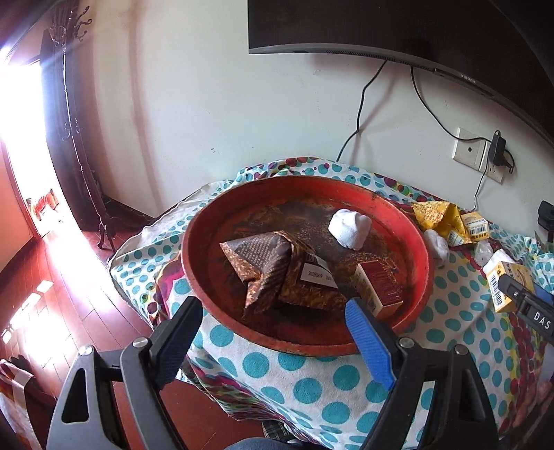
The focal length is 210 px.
[request] Range to the brown snack bag seen at (273,270)?
[reply] around 6.7 in
[request] In three-dimensional space, how far apart are the small dark red box seen at (379,287) and the spot at pixel (127,107)?
[reply] around 51.7 in
[request] Is the white rolled sock seen at (349,229) more distant from the camera than 20 in? Answer yes or no.
[reply] no
[request] Which is the far one, the round red tray seen at (420,249) or the small dark red box seen at (379,287)?
[reply] the round red tray
